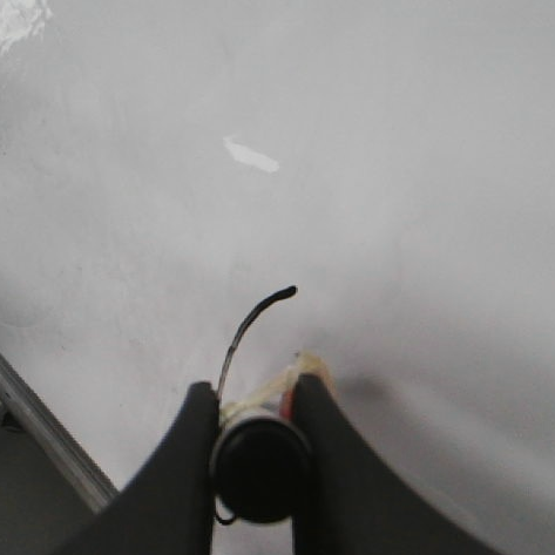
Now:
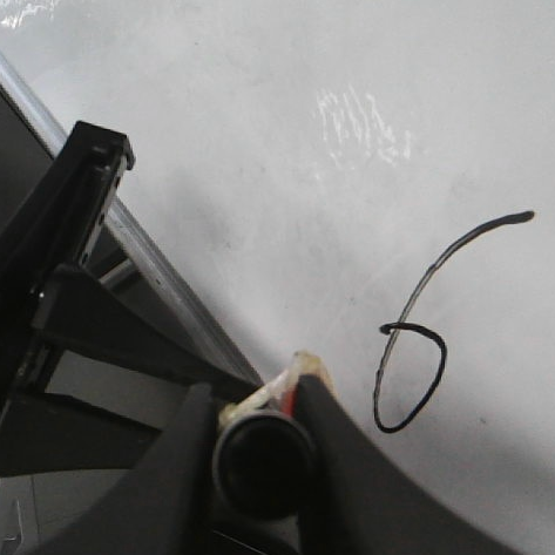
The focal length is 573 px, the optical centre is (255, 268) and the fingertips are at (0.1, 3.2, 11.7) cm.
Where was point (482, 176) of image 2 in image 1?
[252, 256]
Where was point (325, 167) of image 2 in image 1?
[130, 261]
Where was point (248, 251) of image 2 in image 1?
[80, 351]
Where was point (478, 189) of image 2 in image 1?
[250, 268]
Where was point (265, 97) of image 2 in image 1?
[70, 200]
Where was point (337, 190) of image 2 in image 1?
[142, 283]
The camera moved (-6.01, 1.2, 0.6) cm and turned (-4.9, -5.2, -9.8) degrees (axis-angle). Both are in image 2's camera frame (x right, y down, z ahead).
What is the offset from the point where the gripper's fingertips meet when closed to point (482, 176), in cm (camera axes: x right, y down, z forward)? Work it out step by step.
In image 1: (252, 256)
Lens distortion: small
Corrected for the turn = (252, 256) rotated by (4.9, 5.2, 9.8) degrees = (310, 211)
Disparity in x = 310 − 482 = -172 px
Pixels from centre = 310 − 255 = 55 px
Depth = (focal length × move right − pixels from centre × move ahead) / disparity = (573 × (-6.01) − 55 × 0.6) / (-172) = (-3443.73 − 33) / (-172) = -3476.73 / (-172) = 20.2 cm
Right of the camera = (x − centre x) × depth / focal length = (482 − 255) × 20.2 / 573 = 8.0 cm
Down from the camera = (y − centre y) × depth / focal length = (176 − 268) × 20.2 / 573 = -3.2 cm
Offset = (right, down, depth) − fingertips = (8.0, -3.2, 20.2) − (0.1, 3.2, 11.7) = (7.9, -6.4, 8.5) cm
Between the fingers? no
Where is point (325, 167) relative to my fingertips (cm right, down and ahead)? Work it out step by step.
In image 1: (130, 261)
Lens distortion: small
Corrected for the turn = (130, 261) rotated by (4.9, 5.2, 9.8) degrees = (190, 196)
Disparity in x = 190 − 325 = -135 px
Pixels from centre = 190 − 255 = -65 px
Depth = (focal length × move right − pixels from centre × move ahead) / disparity = (573 × (-6.01) − (-65) × 0.6) / (-135) = (-3443.73 − (-39)) / (-135) = -3404.73 / (-135) = 25.2 cm
Right of the camera = (x − centre x) × depth / focal length = (325 − 255) × 25.2 / 573 = 3.1 cm
Down from the camera = (y − centre y) × depth / focal length = (167 − 268) × 25.2 / 573 = -4.4 cm
Offset = (right, down, depth) − fingertips = (3.1, -4.4, 25.2) − (0.1, 3.2, 11.7) = (3.0, -7.6, 13.5) cm
Between the fingers? no
